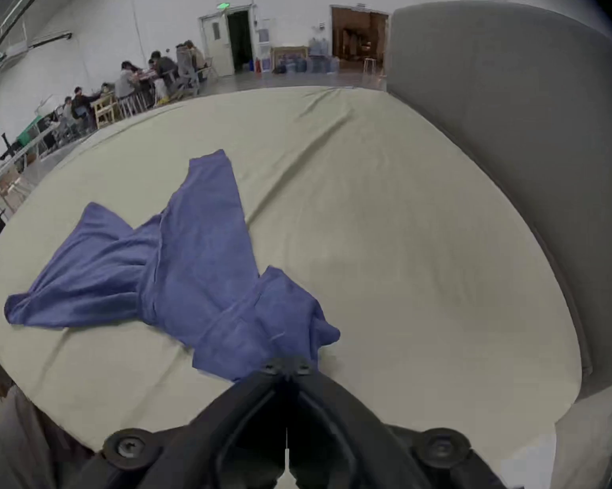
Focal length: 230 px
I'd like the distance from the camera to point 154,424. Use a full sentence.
From where the picture was taken, point 154,424 is about 14.3 cm away.
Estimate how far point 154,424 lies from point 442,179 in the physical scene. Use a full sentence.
Measured point to point, point 442,179 and point 154,424 are 62.7 cm apart.
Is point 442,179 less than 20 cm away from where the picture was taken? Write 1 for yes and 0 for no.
0
